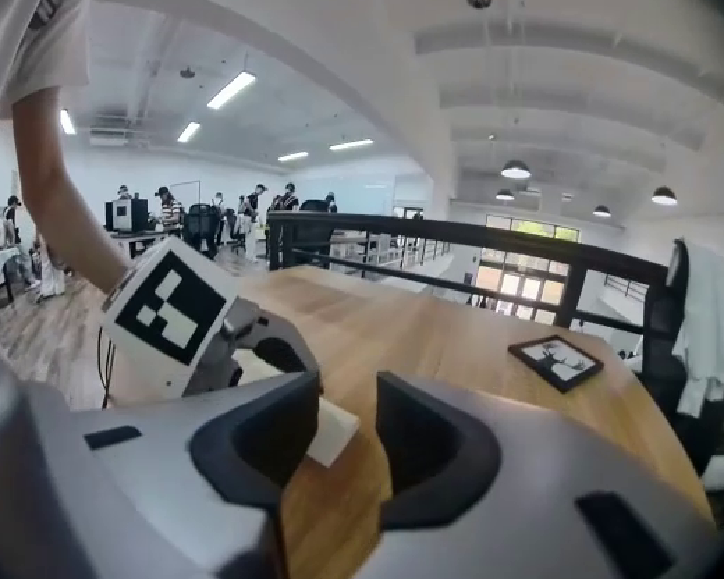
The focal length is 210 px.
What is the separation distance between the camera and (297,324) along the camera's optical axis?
44.8 cm

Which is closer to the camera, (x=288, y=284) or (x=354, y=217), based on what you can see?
(x=288, y=284)

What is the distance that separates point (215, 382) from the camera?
131 millimetres

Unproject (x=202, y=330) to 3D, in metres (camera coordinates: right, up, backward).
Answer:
(-0.100, -0.028, -0.112)

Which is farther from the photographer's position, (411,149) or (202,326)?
(411,149)

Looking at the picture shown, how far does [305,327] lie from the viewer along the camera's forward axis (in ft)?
1.448

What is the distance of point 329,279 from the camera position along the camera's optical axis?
82.0cm

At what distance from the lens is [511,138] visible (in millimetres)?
3647

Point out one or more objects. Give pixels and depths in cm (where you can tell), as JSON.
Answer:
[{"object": "dark railing", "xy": [450, 241]}, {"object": "case", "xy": [332, 433], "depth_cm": 19.6}]

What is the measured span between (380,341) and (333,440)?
24.4 cm

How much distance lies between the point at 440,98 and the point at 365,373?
4928 millimetres

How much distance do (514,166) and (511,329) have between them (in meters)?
3.786

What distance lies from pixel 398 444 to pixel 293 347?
0.138 metres

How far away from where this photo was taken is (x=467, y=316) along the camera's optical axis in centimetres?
57.9

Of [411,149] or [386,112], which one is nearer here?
[386,112]

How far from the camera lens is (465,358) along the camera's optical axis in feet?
1.258

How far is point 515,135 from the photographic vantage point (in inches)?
137.38

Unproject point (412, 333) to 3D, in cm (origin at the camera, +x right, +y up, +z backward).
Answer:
(11.4, -9.8, -46.6)
